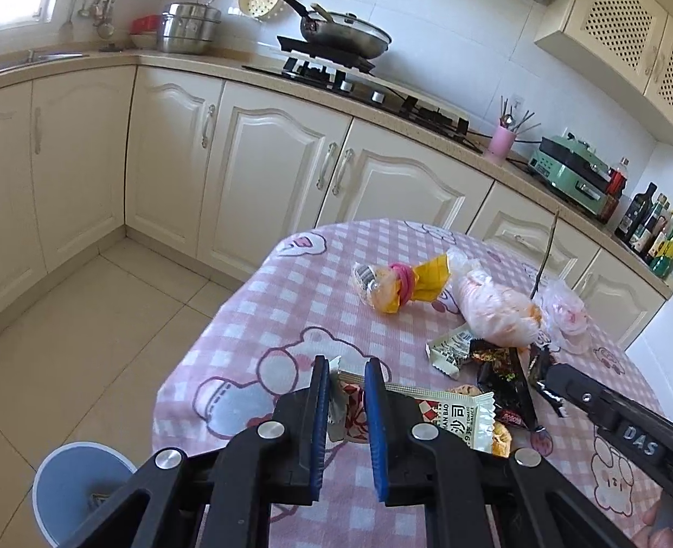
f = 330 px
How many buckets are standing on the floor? There is one bucket on the floor.
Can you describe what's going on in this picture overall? This is a kitchen with cream-coloured cabinets and a tiled floor. In front is a table covered with a checked cloth, with wrappers and crumpled plastic scattered on it. A dark two-jawed gripper is reaching over the table toward a wrapped packet.
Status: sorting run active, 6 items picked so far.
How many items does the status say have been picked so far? 6 items
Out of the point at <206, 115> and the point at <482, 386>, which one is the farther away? The point at <206, 115>
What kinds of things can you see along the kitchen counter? Along the counter are stacked metal pots, a gas stove with a pan, a pink holder with utensils, a green appliance and some bottles.
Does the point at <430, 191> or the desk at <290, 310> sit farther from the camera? The point at <430, 191>
